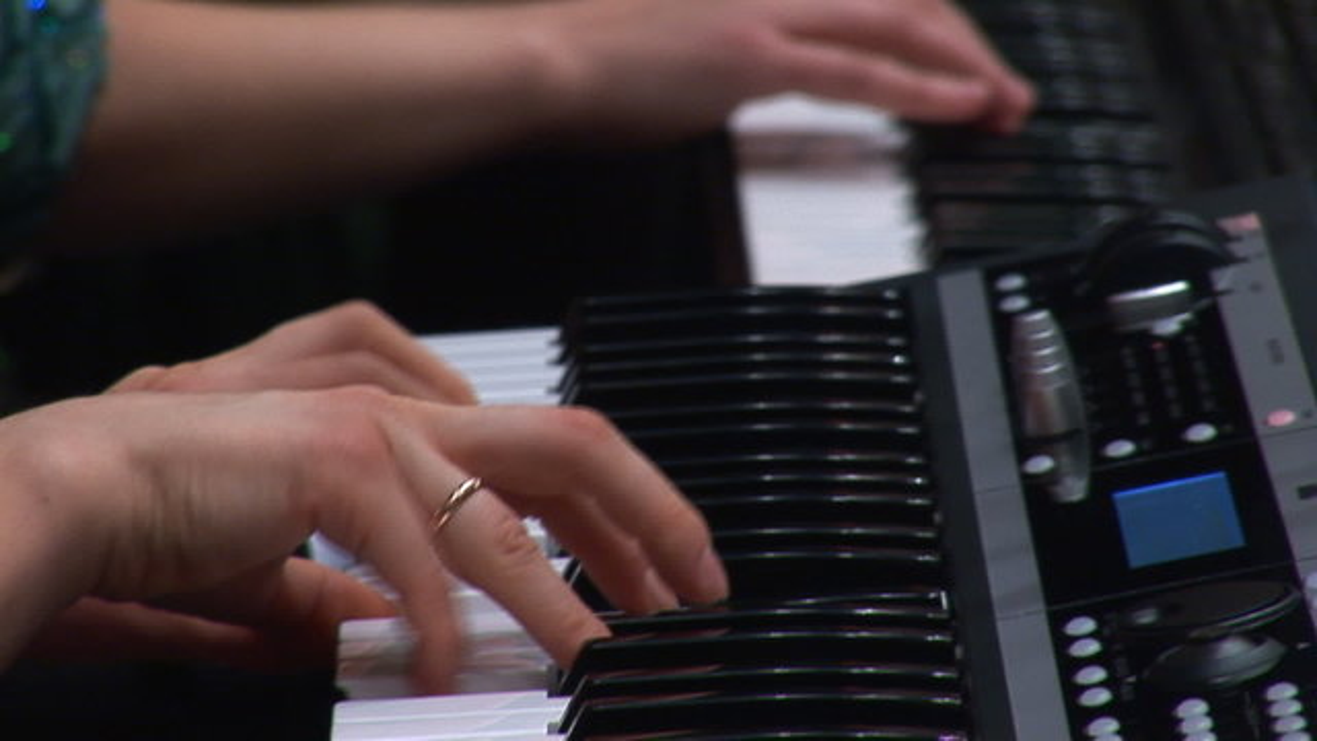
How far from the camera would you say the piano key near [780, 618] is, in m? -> 0.877
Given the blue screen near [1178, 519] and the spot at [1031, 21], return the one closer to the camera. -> blue screen near [1178, 519]
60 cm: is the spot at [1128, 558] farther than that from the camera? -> Yes
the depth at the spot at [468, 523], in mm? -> 877
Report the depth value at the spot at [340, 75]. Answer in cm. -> 121.5
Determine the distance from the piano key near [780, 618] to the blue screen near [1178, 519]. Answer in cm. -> 10.9
